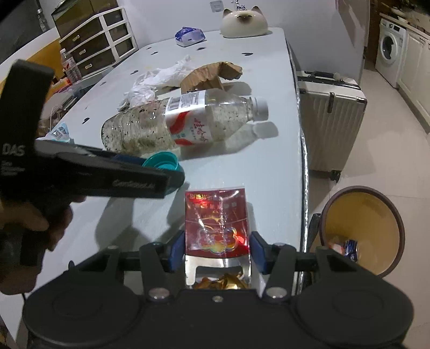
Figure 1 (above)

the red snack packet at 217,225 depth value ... 13.4cm
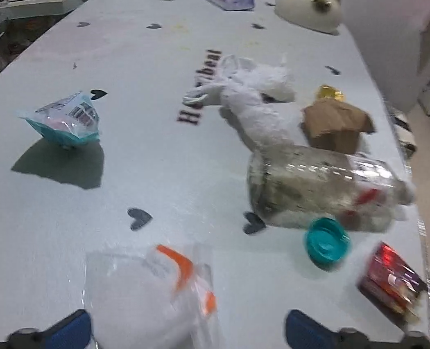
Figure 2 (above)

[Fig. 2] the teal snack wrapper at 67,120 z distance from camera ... 28.4cm
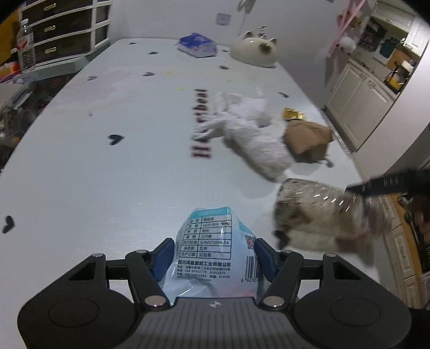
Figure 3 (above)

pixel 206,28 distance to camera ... 61.0cm
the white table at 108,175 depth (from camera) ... 23.5cm
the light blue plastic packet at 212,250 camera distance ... 11.6cm
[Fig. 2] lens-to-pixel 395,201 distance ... 32.1cm
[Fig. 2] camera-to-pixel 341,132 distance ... 38.4cm
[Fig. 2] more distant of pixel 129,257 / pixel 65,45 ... Pixel 65,45
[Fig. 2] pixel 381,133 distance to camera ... 47.8cm
